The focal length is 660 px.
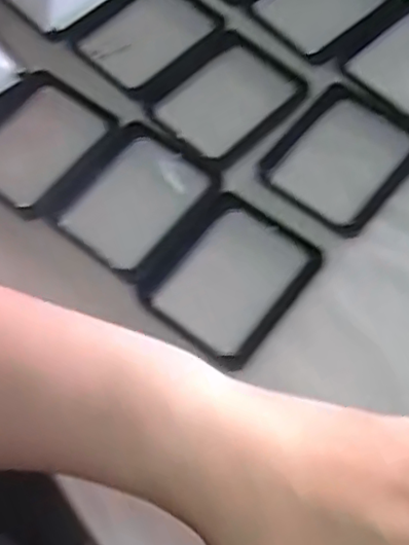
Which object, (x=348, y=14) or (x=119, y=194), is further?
(x=348, y=14)

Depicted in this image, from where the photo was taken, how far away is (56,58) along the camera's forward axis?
404 mm

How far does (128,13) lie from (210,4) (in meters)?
0.052

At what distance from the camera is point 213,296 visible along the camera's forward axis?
0.331 metres

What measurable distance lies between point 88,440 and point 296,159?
0.223 m

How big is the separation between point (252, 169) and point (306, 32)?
0.348ft

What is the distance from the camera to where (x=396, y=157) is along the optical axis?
371mm

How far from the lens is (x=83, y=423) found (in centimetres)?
19.5

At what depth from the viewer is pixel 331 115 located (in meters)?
0.382

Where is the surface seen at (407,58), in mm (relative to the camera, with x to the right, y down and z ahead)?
(124, -131, 411)

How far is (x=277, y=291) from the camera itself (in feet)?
1.101

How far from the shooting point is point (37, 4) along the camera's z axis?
0.414m

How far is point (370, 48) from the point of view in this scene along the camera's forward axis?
0.408 meters

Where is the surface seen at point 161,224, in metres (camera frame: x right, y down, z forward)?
(-0.023, -0.025, 0.350)

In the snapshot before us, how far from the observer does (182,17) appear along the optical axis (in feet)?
1.373

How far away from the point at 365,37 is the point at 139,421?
1.019 feet

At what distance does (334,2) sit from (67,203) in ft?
0.706

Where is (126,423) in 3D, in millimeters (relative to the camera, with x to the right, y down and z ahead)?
(-23, 45, 195)

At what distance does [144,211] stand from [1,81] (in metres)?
0.126

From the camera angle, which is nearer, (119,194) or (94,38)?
(119,194)

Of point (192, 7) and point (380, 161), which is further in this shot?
point (192, 7)
